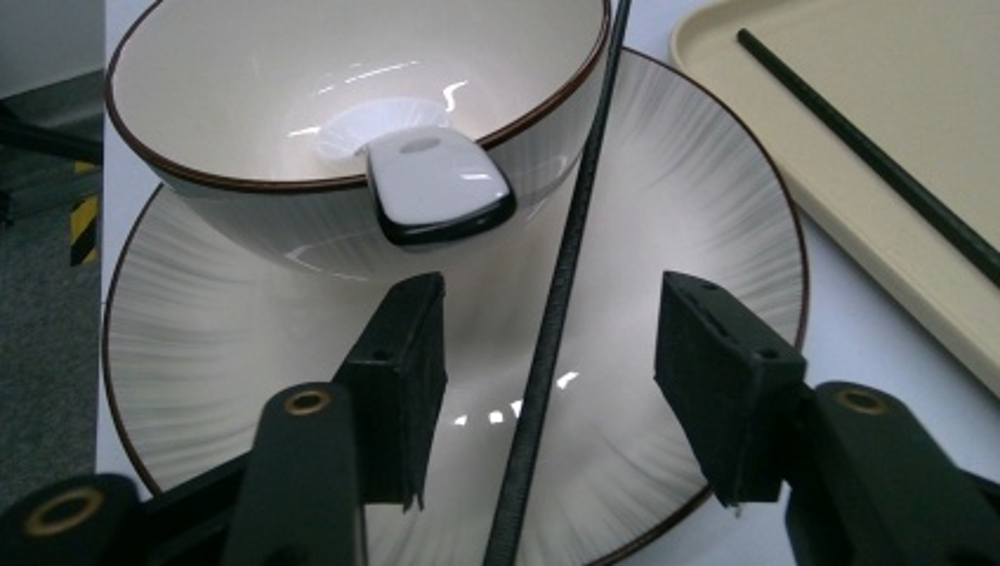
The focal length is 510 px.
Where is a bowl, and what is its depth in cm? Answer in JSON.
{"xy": [258, 88], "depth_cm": 14.9}
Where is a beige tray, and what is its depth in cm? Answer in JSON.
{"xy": [897, 57], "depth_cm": 20.3}
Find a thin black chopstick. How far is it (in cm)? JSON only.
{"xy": [942, 218], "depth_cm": 15.8}
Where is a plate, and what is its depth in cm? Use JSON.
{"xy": [229, 326], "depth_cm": 15.0}
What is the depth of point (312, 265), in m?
0.11
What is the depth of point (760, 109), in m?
0.19
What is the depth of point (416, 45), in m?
0.17
